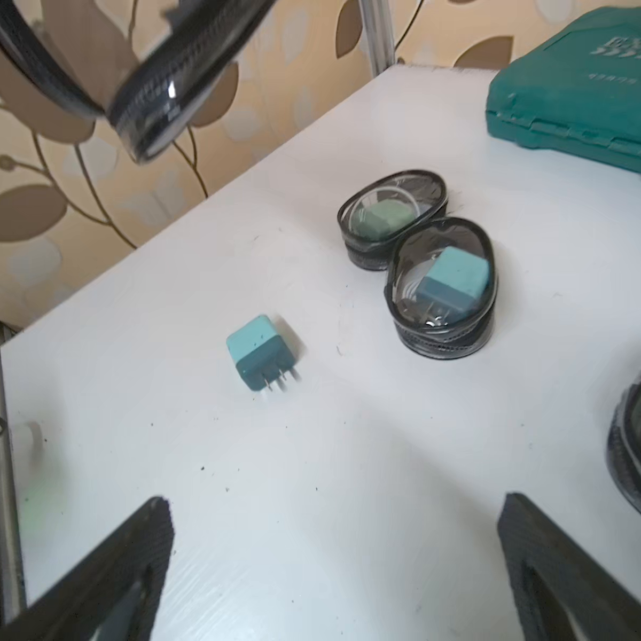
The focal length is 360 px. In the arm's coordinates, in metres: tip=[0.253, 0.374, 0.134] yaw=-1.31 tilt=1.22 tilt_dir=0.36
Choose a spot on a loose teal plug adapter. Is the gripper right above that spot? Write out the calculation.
Loose teal plug adapter: at (258, 352)
Spot straight below the gripper: (396, 592)
Gap right in the image ≈ -0.084 m
Gap up in the image ≈ 0.138 m
Image right, in the arm's axes = (cos(yaw), sin(yaw)) = (cos(-1.31), sin(-1.31)) = (0.258, -0.966)
Image up, in the arm's axes = (-sin(yaw), cos(yaw)) = (0.966, 0.258)
Move = gap right × image right + gap up × image up = -0.084 × (0.258, -0.966) + 0.138 × (0.966, 0.258) = (0.112, 0.117) m
Target = tip + move = (0.253, 0.374) + (0.112, 0.117) = (0.365, 0.491) m
Length of the move = √(0.112² + 0.117²) = 0.162 m
Lined up (within 0.02 m)? 0.162 ≥ 0.02, so no
